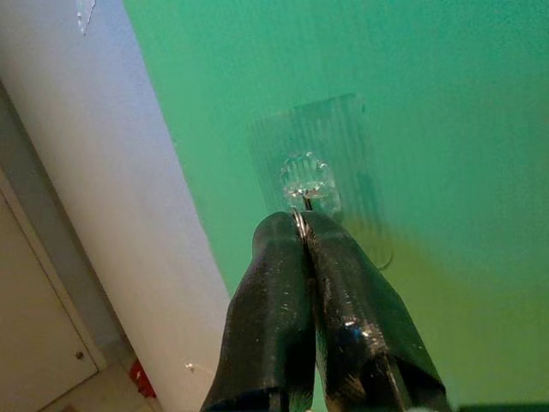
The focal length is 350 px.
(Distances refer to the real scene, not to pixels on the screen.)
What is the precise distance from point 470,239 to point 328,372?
0.054 meters

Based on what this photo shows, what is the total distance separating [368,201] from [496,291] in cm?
4.1

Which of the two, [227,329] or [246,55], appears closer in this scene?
[227,329]

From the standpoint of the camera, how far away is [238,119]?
0.137m

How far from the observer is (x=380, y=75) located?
0.090 m

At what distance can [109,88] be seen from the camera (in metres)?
0.246

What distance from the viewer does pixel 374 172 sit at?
0.102 metres

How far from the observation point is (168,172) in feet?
0.731

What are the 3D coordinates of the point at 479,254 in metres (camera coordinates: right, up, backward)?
(0.054, -0.014, -0.091)

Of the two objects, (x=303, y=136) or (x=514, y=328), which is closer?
(x=514, y=328)

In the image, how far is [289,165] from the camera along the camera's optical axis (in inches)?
4.91

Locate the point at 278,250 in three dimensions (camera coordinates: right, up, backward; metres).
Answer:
(0.001, -0.011, -0.078)

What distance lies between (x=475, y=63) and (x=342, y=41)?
0.034 metres

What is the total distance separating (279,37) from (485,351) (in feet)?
0.368

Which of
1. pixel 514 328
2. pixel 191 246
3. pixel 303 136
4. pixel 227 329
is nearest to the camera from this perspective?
pixel 227 329

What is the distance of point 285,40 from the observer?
106 millimetres

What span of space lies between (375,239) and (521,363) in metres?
0.051

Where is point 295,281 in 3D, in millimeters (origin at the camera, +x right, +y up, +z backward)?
(4, -15, -68)

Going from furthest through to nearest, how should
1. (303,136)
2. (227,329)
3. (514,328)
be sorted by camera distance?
(303,136) → (514,328) → (227,329)

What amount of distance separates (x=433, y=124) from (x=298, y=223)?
0.146ft

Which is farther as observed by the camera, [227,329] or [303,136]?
[303,136]

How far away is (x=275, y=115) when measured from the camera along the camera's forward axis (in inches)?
4.75

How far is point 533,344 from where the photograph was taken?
9.1 cm
